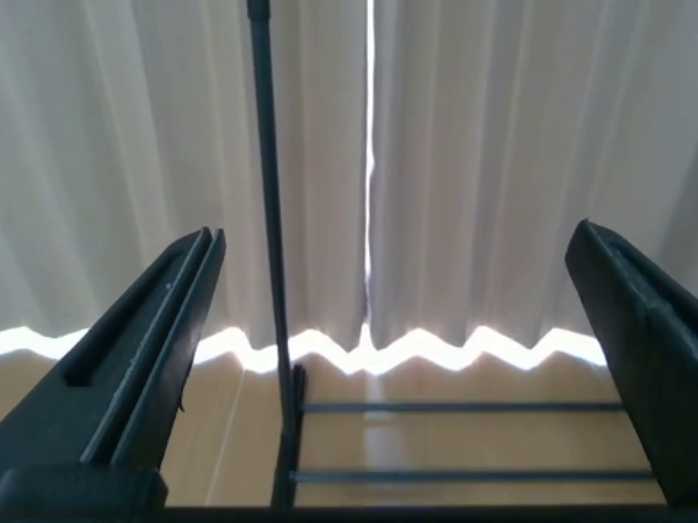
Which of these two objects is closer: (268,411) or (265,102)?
(265,102)

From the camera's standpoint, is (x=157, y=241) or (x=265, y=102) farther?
(x=157, y=241)

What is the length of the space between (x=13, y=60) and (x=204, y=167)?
36.8cm

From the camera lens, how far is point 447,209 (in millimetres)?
956

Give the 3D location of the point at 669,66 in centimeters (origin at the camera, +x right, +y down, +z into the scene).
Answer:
(55.9, -34.1, 80.6)

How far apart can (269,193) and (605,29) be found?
0.626m

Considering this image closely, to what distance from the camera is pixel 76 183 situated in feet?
3.148

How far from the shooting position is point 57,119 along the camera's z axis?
0.888 metres

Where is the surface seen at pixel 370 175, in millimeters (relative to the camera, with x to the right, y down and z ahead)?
(41, -169, 927)

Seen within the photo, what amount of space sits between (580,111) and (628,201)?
22.3 cm

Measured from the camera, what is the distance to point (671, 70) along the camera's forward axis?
0.810 metres

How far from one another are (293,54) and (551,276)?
0.692 m

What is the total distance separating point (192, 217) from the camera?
991 millimetres

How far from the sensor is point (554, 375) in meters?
1.061

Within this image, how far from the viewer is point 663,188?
0.908m

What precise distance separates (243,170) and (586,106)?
25.45 inches

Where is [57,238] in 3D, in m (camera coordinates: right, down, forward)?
(-0.627, -0.048, 1.023)

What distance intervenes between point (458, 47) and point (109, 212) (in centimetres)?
76.3

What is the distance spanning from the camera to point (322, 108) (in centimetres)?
87.9

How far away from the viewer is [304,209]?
985 mm
